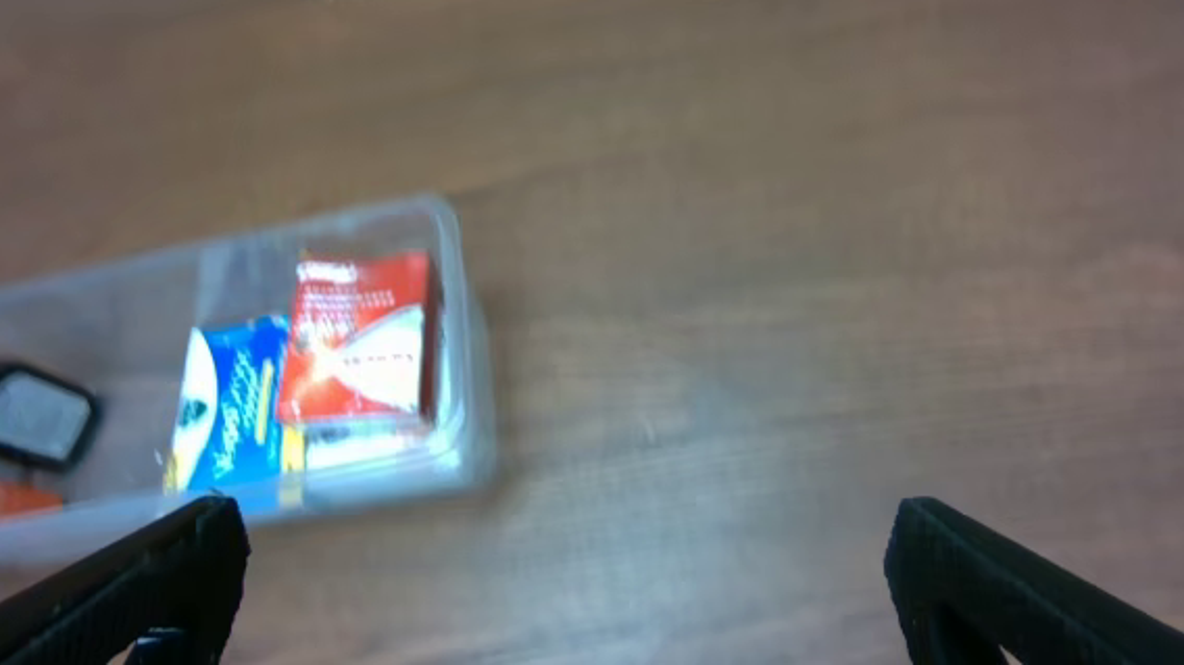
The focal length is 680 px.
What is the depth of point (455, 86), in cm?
51.7
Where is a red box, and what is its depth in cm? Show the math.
Position in the image: (357, 376)
Endpoints: (290, 338), (434, 338)
Size in the image = 434 - 290 = 144 px
Real size ≈ 7.1 cm
Depth = focal length × real size / size in the image = 680 × 7.1 / 144 = 33.5 cm
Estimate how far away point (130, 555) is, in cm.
7.4
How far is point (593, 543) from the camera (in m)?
0.340
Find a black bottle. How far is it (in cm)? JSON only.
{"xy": [9, 411], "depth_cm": 36.9}
